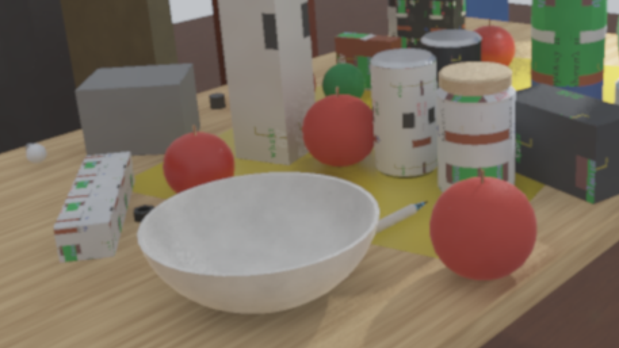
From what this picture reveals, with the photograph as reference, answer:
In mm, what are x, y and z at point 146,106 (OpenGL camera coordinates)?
(-183, 77, -973)

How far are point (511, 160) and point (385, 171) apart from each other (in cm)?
13.8

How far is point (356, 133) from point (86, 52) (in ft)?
5.594

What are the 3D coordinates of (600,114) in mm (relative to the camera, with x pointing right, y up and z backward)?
(270, 55, -776)

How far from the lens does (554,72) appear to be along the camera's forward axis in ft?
3.245

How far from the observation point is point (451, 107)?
0.771m

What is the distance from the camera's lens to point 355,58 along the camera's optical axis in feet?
3.834

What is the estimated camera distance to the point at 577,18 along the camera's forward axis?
0.957 metres

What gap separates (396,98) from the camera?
0.835 m

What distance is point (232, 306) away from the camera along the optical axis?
24.00 inches

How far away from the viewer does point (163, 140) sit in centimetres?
98.8

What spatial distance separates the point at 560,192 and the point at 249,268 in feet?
1.023

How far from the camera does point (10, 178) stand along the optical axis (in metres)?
0.962

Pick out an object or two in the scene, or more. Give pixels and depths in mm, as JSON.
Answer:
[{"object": "can", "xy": [404, 113], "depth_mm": 839}, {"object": "pen", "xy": [398, 217], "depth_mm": 770}, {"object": "box", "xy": [95, 209], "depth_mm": 772}]
